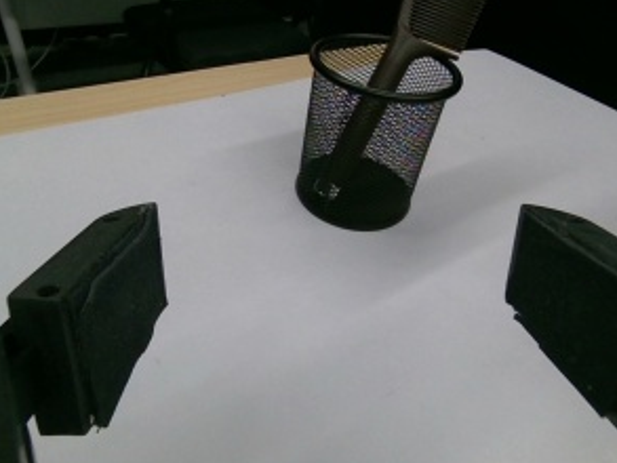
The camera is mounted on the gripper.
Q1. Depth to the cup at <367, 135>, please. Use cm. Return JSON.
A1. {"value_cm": 26}

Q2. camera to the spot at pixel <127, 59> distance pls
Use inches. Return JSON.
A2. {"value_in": 71}

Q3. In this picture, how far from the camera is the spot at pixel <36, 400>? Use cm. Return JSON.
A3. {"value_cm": 7}

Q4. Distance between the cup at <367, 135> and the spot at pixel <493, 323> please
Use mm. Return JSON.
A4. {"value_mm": 129}

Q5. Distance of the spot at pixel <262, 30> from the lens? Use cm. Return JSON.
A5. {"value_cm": 114}

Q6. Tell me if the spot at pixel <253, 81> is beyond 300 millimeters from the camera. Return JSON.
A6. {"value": true}

